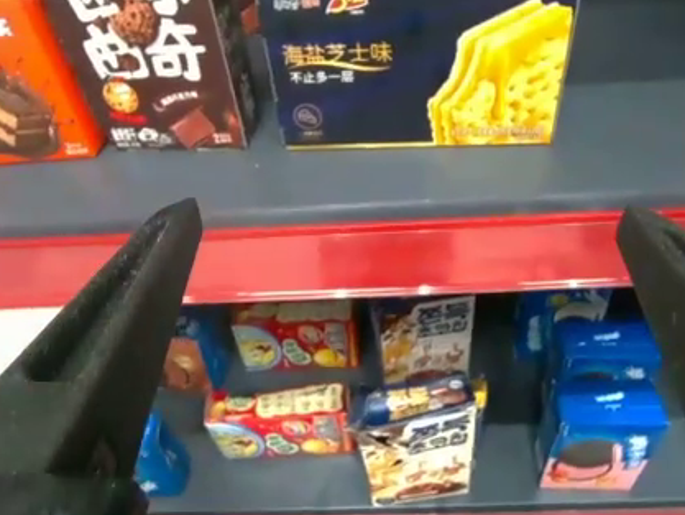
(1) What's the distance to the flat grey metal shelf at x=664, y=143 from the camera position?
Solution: Approximately 30 cm
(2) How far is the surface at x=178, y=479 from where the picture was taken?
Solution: Approximately 58 cm
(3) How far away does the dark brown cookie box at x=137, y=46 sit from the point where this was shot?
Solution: Approximately 29 cm
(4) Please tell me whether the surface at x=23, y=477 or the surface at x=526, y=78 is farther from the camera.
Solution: The surface at x=526, y=78
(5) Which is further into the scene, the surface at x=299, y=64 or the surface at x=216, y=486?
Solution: The surface at x=216, y=486
